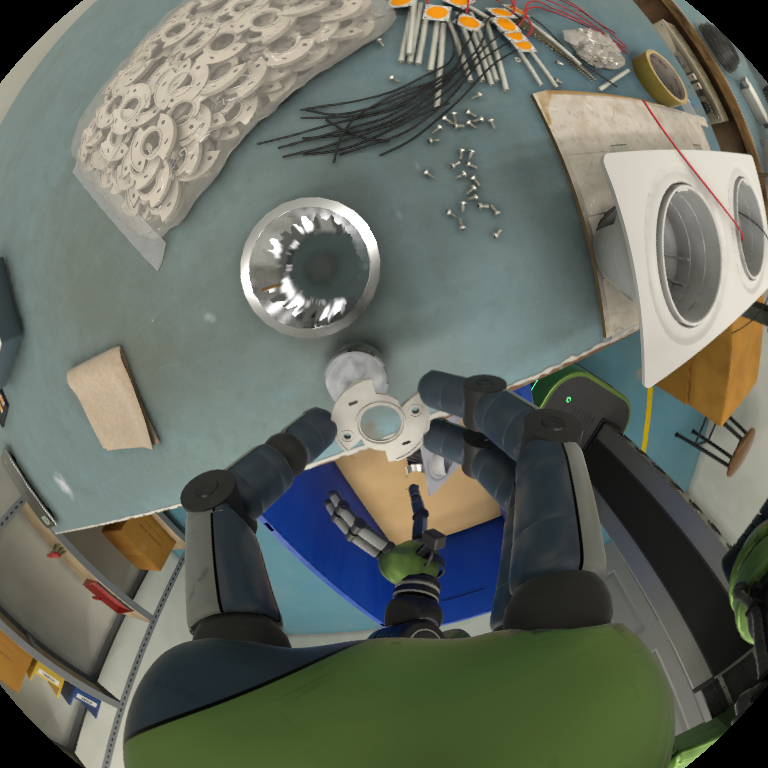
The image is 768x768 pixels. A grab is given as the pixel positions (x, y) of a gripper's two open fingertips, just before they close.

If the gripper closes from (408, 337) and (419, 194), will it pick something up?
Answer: No

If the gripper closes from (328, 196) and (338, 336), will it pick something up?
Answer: Yes

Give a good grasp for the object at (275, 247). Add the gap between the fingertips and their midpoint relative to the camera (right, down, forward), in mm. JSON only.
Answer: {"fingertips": [[317, 194], [321, 340]], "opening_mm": 90, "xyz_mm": [-39, -69, 162]}

